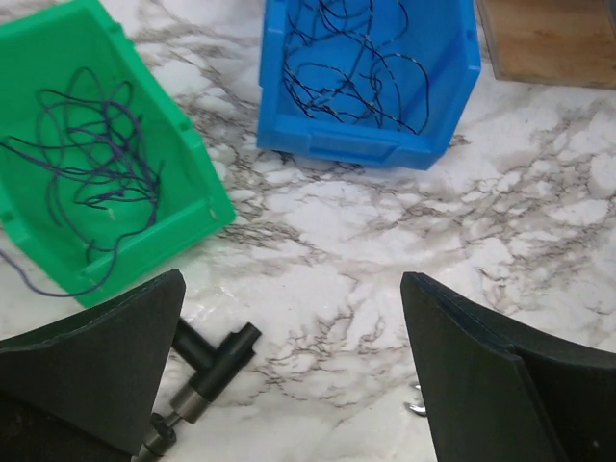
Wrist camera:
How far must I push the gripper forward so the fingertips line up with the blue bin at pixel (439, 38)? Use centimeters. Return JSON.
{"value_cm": 24.2}

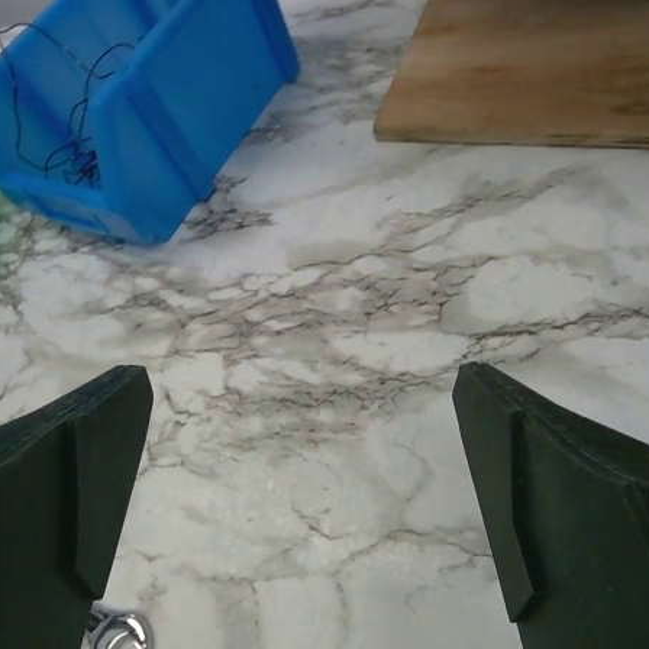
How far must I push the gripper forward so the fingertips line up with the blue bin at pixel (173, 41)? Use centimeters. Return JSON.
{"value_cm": 28.1}

